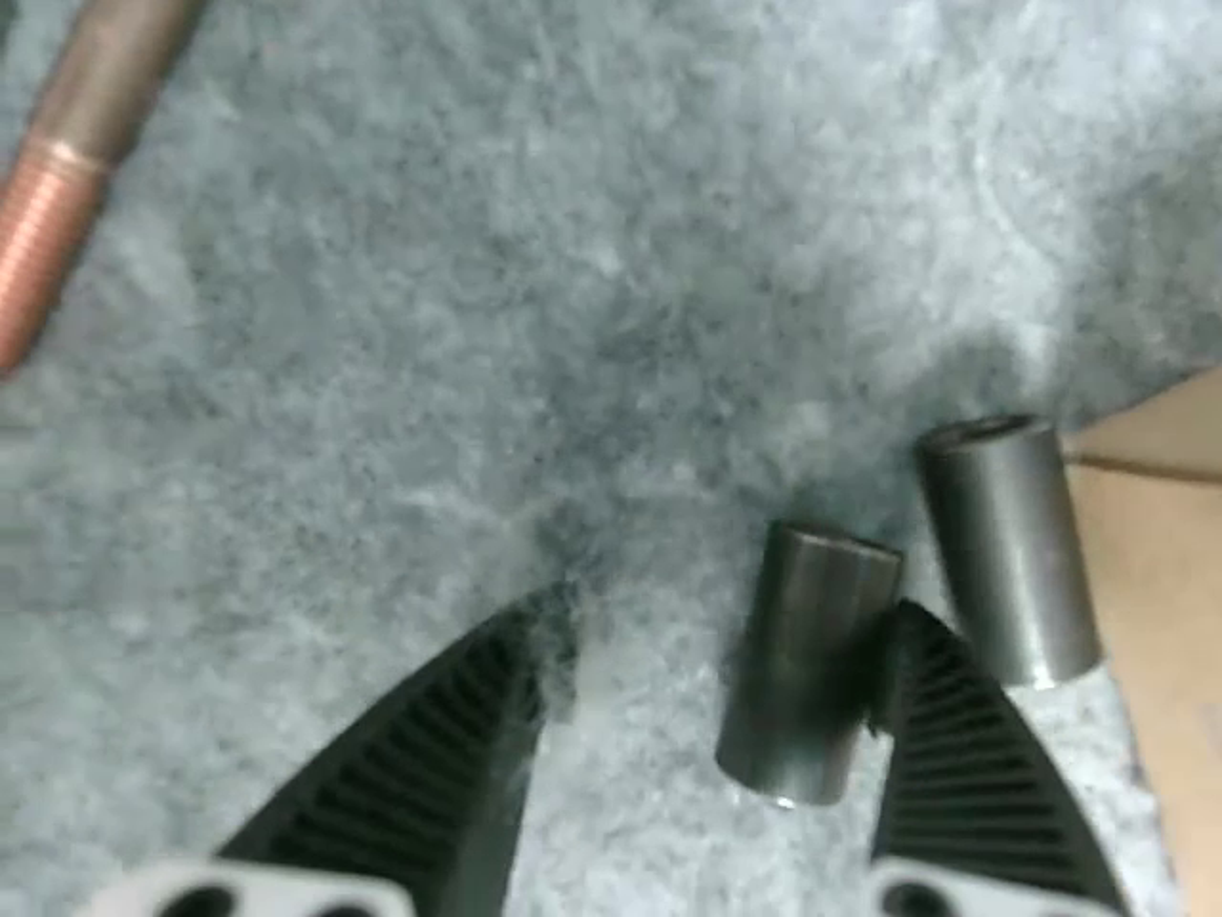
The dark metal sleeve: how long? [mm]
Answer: 36 millimetres
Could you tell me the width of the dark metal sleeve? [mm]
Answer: 18 millimetres
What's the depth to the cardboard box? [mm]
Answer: 117 millimetres
